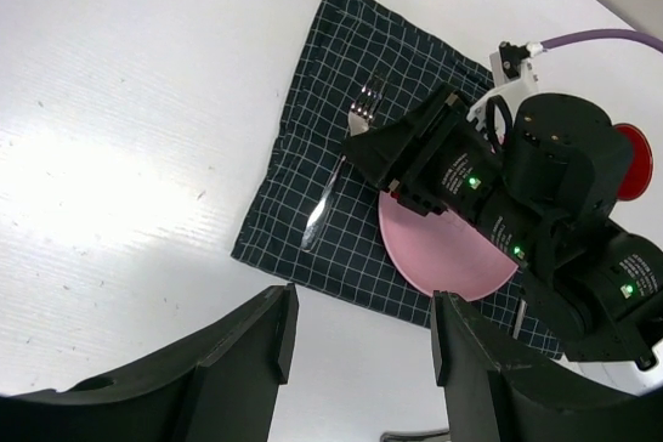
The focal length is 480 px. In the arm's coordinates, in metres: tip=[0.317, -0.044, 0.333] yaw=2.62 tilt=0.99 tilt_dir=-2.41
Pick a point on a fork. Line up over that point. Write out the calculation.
Fork: at (362, 111)
Where the gripper would land: (226, 273)
Error right in the picture ≈ 0.129 m
Error up in the picture ≈ 0.165 m
Picture right, in the arm's axes = (cos(yaw), sin(yaw)) = (cos(2.62), sin(2.62)) = (-0.867, 0.498)
Picture up, in the arm's axes = (-sin(yaw), cos(yaw)) = (-0.498, -0.867)
Move = error right * picture right + error up * picture up = 0.129 * (-0.867, 0.498) + 0.165 * (-0.498, -0.867) = (-0.194, -0.079) m
Goal = tip + move = (0.317, -0.044) + (-0.194, -0.079) = (0.123, -0.123) m
Distance to move = sqrt((-0.194)^2 + (-0.079)^2) = 0.209 m
Lined up already (within 0.02 m)? 0.209 >= 0.02, so no
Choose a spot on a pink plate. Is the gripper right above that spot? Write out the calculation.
Pink plate: at (437, 253)
Where the gripper would land: (226, 273)
Error right in the picture ≈ 0.217 m
Error up in the picture ≈ 0.022 m
Picture right, in the arm's axes = (cos(yaw), sin(yaw)) = (cos(2.62), sin(2.62)) = (-0.867, 0.498)
Picture up, in the arm's axes = (-sin(yaw), cos(yaw)) = (-0.498, -0.867)
Move = error right * picture right + error up * picture up = 0.217 * (-0.867, 0.498) + 0.022 * (-0.498, -0.867) = (-0.199, 0.089) m
Goal = tip + move = (0.317, -0.044) + (-0.199, 0.089) = (0.118, 0.045) m
Distance to move = sqrt((-0.199)^2 + 0.089^2) = 0.218 m
Lined up (within 0.02 m)? 0.218 >= 0.02, so no
